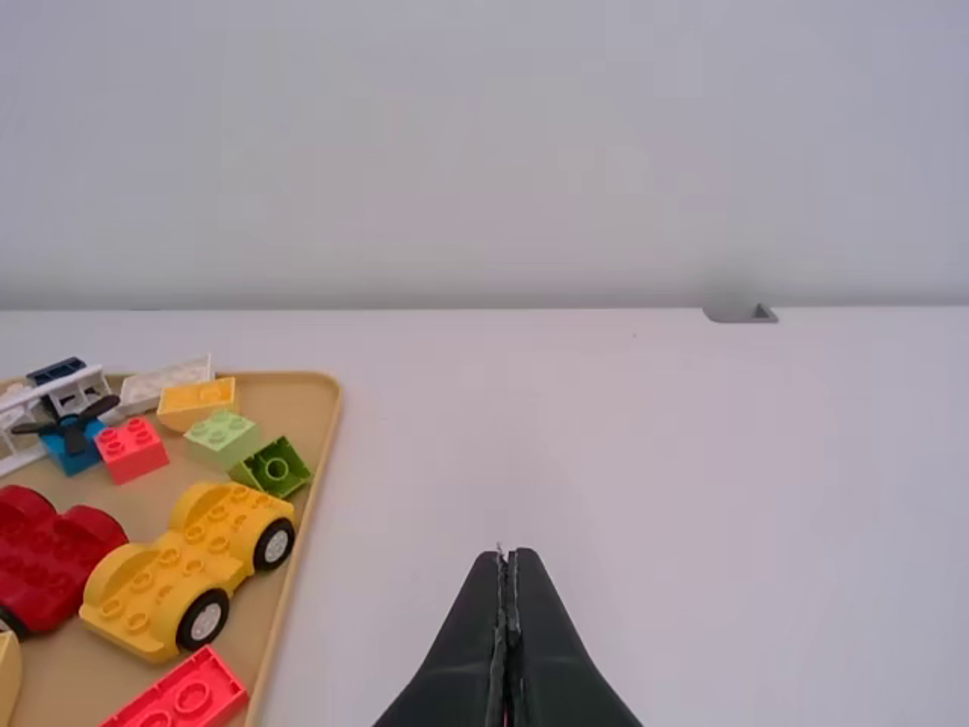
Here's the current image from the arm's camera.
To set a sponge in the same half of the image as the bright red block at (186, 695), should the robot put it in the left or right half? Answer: left
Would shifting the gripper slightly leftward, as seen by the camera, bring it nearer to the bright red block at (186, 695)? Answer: yes
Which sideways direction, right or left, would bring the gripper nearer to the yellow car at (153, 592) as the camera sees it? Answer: left
